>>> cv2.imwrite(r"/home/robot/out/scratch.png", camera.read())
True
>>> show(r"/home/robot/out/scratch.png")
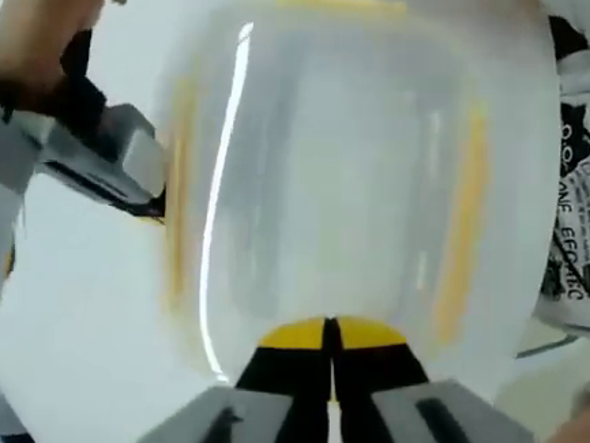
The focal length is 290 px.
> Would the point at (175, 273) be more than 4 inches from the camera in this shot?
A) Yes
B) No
A) Yes
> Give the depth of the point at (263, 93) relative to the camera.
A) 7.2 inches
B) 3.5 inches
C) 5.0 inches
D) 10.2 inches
A) 7.2 inches
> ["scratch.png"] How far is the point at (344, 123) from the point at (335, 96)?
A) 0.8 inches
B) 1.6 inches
A) 0.8 inches
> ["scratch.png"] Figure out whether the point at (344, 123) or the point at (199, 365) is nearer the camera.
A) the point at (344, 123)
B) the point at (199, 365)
A) the point at (344, 123)
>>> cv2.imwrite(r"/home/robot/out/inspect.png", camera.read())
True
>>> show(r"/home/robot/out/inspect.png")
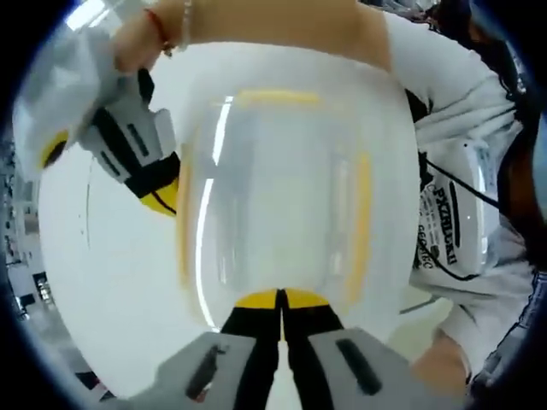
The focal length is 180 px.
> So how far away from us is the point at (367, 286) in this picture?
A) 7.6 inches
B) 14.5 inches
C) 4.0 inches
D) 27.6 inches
A) 7.6 inches
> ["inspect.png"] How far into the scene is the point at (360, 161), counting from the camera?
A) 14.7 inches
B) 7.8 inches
B) 7.8 inches
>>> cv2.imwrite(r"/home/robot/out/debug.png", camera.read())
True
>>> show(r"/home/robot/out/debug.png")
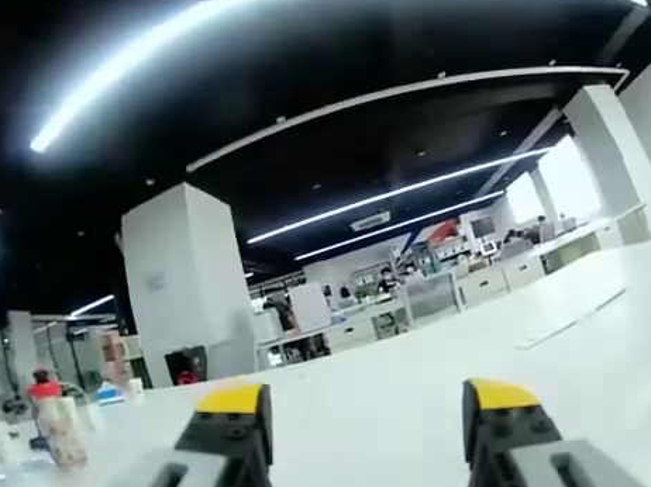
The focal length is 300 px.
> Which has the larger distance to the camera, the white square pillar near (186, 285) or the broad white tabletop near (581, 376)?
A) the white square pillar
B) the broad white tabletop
A) the white square pillar
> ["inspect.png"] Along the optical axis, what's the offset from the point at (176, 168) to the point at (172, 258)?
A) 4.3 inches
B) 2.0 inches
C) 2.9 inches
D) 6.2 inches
C) 2.9 inches
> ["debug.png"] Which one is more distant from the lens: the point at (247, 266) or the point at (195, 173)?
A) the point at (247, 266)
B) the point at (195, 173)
A) the point at (247, 266)
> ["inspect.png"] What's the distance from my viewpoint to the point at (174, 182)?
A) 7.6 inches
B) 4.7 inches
B) 4.7 inches
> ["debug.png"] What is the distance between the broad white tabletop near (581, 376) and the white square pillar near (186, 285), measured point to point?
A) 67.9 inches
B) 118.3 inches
B) 118.3 inches
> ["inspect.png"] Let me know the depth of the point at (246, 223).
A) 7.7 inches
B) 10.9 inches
A) 7.7 inches
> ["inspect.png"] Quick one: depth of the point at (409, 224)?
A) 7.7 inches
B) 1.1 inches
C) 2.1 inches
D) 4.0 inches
A) 7.7 inches
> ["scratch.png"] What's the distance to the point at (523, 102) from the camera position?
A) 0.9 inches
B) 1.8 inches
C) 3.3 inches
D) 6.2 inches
D) 6.2 inches
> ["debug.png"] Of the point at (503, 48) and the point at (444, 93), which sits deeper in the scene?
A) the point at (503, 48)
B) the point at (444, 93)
B) the point at (444, 93)
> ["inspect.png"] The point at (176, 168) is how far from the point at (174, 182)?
0.4 inches.
